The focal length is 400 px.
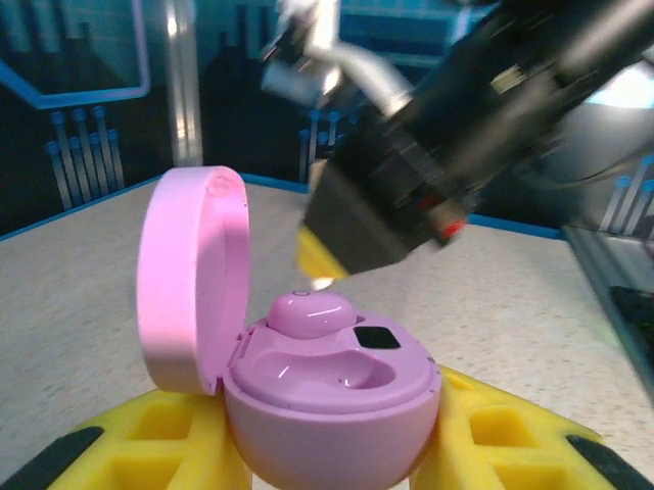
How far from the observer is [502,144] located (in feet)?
0.537

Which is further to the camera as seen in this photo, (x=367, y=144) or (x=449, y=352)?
(x=449, y=352)

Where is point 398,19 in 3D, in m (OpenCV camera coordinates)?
(0.114, -0.359, 0.631)

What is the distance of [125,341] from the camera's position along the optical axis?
0.345 metres

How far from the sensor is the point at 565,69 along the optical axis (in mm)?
146

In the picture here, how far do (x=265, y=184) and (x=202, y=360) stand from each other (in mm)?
747

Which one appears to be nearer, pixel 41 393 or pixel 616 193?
pixel 41 393

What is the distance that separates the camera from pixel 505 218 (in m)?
0.702

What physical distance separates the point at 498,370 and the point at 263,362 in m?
0.334

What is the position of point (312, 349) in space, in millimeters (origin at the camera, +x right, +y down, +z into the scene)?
(-3, 19, 70)

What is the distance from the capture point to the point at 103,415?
64 mm

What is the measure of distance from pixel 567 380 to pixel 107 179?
0.706 metres

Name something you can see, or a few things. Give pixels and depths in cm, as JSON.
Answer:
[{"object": "lavender-pink charging case", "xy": [327, 409], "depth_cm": 5.5}]

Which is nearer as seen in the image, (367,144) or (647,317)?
(367,144)

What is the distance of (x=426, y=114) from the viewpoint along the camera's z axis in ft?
0.554

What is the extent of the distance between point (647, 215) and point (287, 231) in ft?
1.868

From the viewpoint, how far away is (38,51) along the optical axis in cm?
52.4

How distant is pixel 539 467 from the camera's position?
0.175ft
